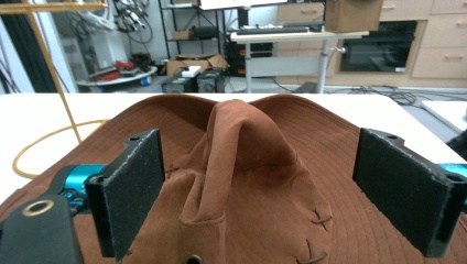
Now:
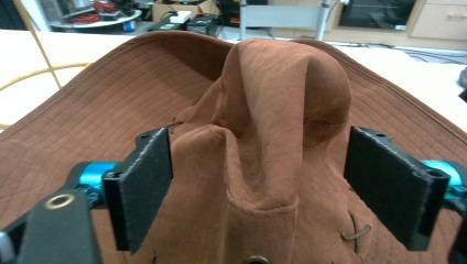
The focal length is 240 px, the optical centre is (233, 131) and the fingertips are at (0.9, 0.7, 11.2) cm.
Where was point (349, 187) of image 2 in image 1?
[311, 220]
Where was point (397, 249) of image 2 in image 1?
out of view
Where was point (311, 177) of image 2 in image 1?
[272, 210]
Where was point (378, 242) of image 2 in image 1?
out of view
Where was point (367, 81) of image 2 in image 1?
[339, 127]
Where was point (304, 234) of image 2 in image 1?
[261, 257]
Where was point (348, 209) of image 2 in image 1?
[306, 238]
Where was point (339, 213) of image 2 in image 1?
[296, 241]
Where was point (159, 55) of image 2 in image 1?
[161, 113]
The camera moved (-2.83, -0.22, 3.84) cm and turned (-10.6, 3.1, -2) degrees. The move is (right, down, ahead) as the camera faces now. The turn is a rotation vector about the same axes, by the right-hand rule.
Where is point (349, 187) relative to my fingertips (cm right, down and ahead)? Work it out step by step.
Same point in image 1: (311, 220)
Lens distortion: small
Without the rotation = (311, 220) rotated by (10.6, -3.1, 2) degrees = (291, 174)
Parallax in x = 291 − 349 = -58 px
Pixels from centre = 291 − 233 = 58 px
Depth = (focal length × move right − pixels from centre × move ahead) / parallax = (240 × (-2.83) − 58 × 3.84) / (-58) = (-679.2 − 222.72) / (-58) = -901.92 / (-58) = 15.6 cm
Right of the camera = (x − centre x) × depth / focal length = (349 − 233) × 15.6 / 240 = 7.5 cm
Down from the camera = (y − centre y) × depth / focal length = (187 − 131) × 15.6 / 240 = 3.6 cm
From the fingertips = (right, down, depth) − fingertips = (7.5, 3.6, 15.6) − (0.9, 0.7, 11.2) = (6.6, 2.9, 4.4) cm
Is that point where the fingertips would close? no
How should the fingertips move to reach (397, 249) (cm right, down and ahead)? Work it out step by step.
Same point in image 1: out of view, so can't triangulate
Depth ≈ 13.8 cm
Right of the camera = (x − centre x) × depth / focal length = (397 − 233) × 13.8 / 240 = 9.4 cm
Down from the camera = (y − centre y) × depth / focal length = (249 − 131) × 13.8 / 240 = 6.8 cm
From the fingertips = (right, down, depth) − fingertips = (9.4, 6.8, 13.8) − (0.9, 0.7, 11.2) = (8.5, 6.1, 2.6) cm
Is that point where the fingertips would close? no
